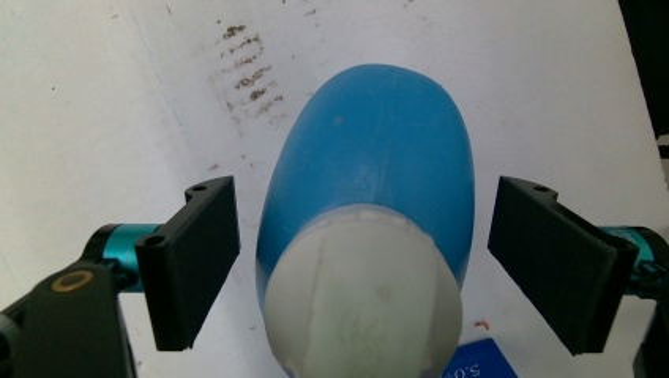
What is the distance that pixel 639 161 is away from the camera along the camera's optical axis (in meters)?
0.23

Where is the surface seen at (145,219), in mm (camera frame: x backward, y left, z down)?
(-255, 140, 24)

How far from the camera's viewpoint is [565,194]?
23.3 centimetres

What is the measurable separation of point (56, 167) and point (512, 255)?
1.000ft

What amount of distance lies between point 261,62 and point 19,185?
209 millimetres

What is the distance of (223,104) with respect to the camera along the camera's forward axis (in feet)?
0.79

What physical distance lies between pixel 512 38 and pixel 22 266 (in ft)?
1.31

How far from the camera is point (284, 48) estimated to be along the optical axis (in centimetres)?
23.2

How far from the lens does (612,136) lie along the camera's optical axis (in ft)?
0.74

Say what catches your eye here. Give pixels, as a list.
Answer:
- bottle (379, 148)
- white cap (363, 296)

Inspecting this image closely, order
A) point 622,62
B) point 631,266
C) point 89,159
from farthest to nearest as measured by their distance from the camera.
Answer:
point 89,159 > point 622,62 > point 631,266

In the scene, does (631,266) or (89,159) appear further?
(89,159)

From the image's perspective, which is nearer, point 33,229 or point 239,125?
point 239,125

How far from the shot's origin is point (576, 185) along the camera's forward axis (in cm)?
23.1

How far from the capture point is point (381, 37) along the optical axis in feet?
0.75

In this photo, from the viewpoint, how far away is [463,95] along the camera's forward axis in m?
0.23

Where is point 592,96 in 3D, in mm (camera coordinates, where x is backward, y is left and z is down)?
(-224, -172, -61)

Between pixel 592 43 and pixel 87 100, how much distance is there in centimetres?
34.9
